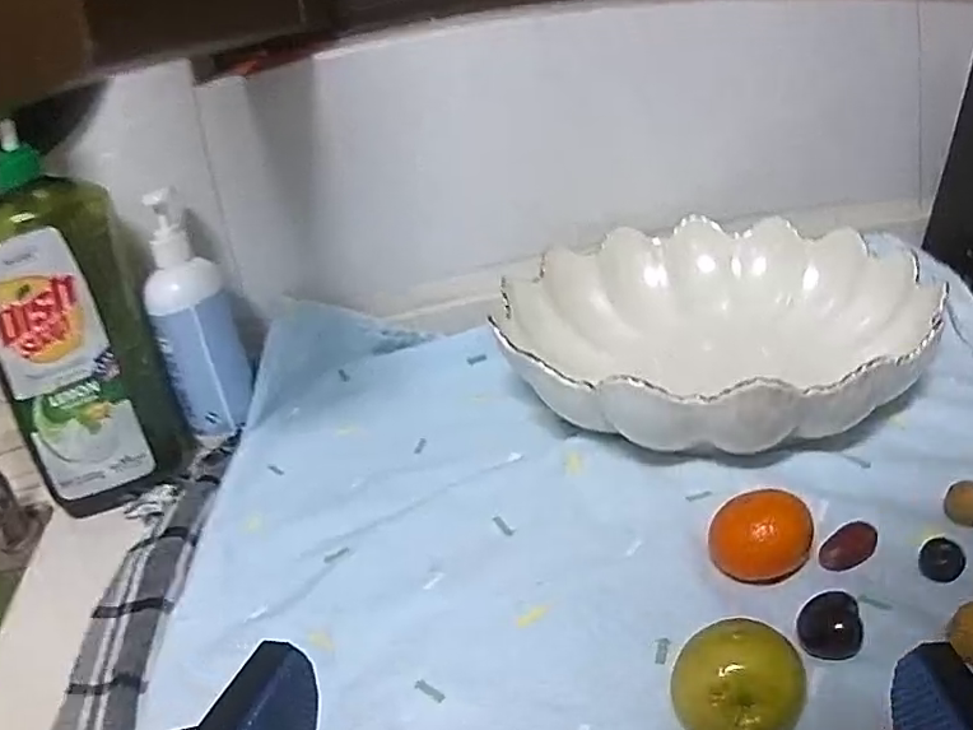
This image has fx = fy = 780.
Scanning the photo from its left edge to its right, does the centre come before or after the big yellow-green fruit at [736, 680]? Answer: Before.
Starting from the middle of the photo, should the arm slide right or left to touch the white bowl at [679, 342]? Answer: Right.
